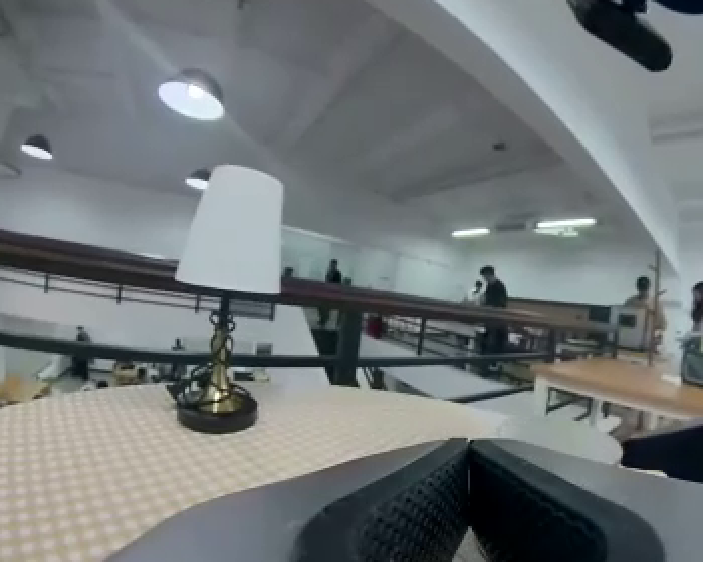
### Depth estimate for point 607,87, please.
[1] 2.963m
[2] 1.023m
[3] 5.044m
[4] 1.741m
[4]

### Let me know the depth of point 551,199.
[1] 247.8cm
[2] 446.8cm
[2]

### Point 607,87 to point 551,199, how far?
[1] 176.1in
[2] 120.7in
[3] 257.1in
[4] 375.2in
[2]

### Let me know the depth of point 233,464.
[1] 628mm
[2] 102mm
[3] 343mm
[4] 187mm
[3]

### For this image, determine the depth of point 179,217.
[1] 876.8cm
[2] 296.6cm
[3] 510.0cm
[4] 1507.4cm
[3]

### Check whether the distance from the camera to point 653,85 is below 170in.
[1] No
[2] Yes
[2]

